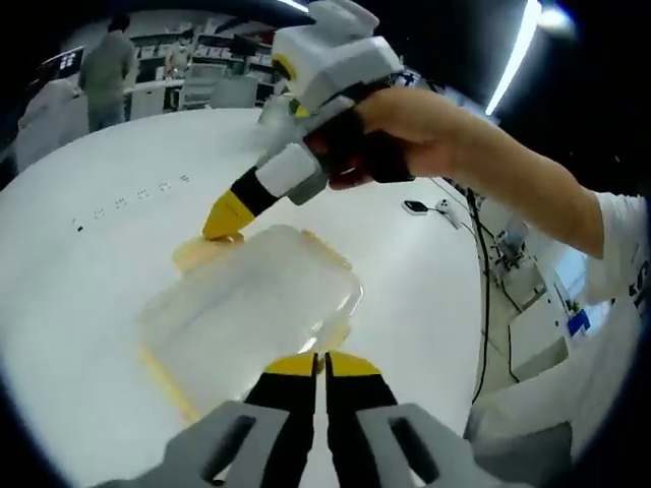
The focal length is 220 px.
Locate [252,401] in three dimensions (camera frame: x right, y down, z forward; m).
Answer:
(-0.025, 0.054, 0.061)

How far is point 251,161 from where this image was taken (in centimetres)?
42.3

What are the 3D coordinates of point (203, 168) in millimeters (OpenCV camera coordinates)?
(-228, -160, 344)

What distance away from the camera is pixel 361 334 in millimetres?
232

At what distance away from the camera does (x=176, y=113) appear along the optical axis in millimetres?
533

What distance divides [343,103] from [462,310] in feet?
1.32

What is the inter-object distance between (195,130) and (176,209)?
379mm

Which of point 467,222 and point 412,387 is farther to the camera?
point 467,222

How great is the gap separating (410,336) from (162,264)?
319mm

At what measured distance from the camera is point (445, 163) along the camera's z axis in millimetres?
111

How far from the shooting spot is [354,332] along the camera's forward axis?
23.1 centimetres

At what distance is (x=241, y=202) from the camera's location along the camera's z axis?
0.361 ft

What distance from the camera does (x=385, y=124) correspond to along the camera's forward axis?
0.326 ft

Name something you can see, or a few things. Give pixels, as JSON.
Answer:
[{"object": "clear plastic food container", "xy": [249, 316]}]

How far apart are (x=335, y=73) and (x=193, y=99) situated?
2705mm

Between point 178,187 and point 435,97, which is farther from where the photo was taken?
point 178,187

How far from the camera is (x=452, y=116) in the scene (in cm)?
8.9

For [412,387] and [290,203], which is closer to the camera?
[412,387]
